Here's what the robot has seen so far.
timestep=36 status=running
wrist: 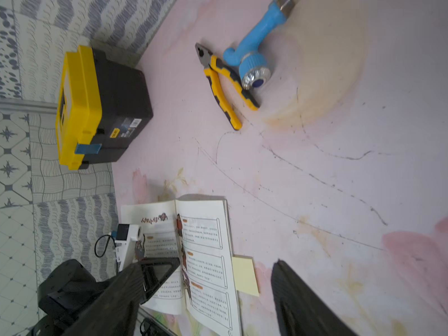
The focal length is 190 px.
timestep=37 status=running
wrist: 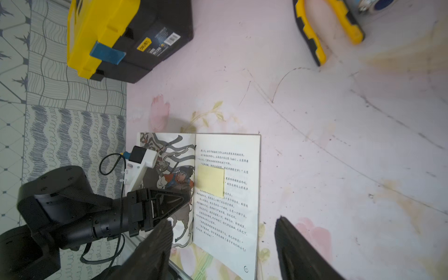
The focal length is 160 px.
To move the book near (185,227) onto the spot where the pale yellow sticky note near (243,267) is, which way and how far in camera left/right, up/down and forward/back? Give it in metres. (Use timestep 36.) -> right: 0.106m, down: 0.023m and back: 0.114m
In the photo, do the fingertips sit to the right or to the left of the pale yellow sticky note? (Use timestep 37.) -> right
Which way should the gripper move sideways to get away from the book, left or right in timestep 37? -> right
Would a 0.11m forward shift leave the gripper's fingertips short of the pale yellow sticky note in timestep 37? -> yep
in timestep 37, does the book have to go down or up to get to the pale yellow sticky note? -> up
